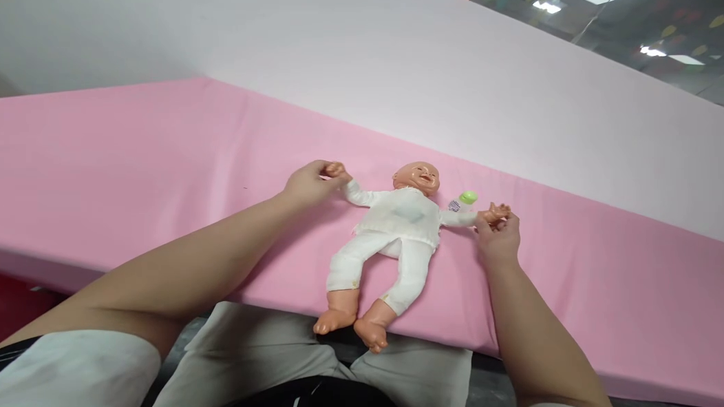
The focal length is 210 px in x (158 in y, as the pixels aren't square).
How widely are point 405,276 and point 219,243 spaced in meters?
0.26

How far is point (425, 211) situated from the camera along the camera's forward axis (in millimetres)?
438

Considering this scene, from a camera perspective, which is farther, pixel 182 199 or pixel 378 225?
pixel 182 199

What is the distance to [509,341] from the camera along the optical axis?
290 millimetres

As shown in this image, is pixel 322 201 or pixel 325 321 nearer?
pixel 325 321

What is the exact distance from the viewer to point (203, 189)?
0.49 meters

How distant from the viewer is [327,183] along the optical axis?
408 millimetres

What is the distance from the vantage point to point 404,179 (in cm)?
48.8

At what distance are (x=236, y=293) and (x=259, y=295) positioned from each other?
0.03 m

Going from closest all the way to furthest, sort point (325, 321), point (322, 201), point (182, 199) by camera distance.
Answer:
point (325, 321) → point (322, 201) → point (182, 199)

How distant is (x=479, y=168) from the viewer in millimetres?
782

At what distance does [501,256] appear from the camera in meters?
0.35

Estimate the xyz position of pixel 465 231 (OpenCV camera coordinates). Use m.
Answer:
(0.248, 0.090, 0.478)

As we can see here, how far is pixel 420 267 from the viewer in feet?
1.11

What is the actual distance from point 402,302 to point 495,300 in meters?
0.19

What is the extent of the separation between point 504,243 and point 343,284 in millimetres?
299

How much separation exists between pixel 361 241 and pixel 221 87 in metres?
0.95

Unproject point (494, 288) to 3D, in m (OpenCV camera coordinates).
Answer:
(0.237, 0.203, 0.343)

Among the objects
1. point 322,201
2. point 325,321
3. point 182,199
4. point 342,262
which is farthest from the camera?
point 182,199

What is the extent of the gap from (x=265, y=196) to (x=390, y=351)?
1.652ft

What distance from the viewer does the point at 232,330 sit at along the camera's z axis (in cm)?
41.6

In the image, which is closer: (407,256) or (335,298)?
(335,298)

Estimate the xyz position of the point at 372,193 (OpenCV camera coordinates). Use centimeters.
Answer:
(2.8, -3.1, 51.6)
